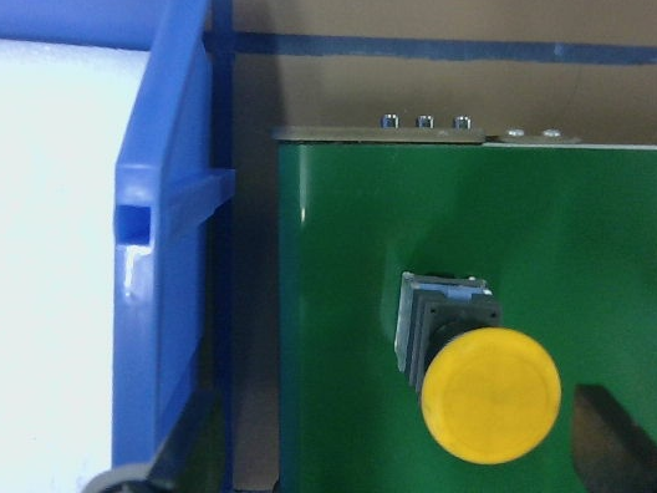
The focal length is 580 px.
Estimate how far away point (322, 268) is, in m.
0.23
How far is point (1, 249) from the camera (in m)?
0.26
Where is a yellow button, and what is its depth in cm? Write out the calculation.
Position in the image: (492, 381)
Opposite edges: (460, 457), (522, 334)
Span in pixels = √((522 - 460)² + (457 - 334)²) = 138 px
True span ≈ 4.0 cm
Distance = focal length · true span / span in pixels = 580 · 4.0 / 138 = 16.8 cm
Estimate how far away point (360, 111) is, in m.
0.29
